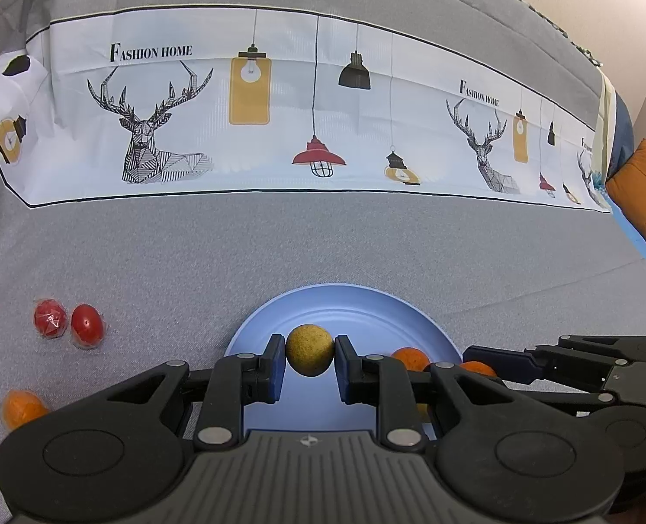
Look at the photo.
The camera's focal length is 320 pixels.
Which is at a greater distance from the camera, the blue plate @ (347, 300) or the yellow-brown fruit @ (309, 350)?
the blue plate
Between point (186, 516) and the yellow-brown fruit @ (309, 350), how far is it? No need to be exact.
11 cm
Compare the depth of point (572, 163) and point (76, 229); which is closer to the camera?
point (76, 229)
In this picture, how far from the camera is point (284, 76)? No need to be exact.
43 cm
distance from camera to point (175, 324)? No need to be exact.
24 cm
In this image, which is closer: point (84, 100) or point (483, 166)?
point (84, 100)
